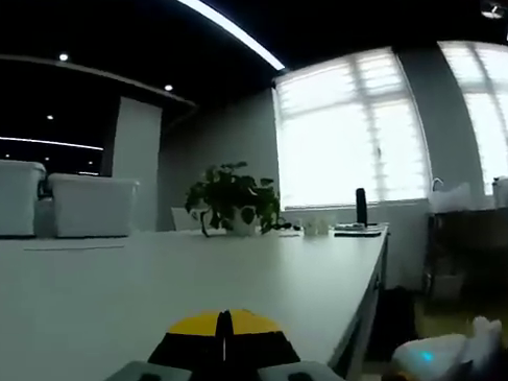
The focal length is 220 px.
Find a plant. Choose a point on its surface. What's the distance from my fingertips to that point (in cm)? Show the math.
Where the fingertips would meet: pixel (220, 289), depth ≈ 12.4 cm
Plant: pixel (223, 192), depth ≈ 94.2 cm
Forward = object depth − fingertip depth = 94.2 − 12.4 = 81.8 cm
Right of the fingertips ≈ -0.2 cm
Down from the fingertips ≈ -10.2 cm
Distance = √(forward² + right² + down²) = √(81.8² + (-0.2)² + (-10.2)²) = 82.4 cm
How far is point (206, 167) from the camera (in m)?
3.392
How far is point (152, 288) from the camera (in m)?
0.230
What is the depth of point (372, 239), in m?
0.522
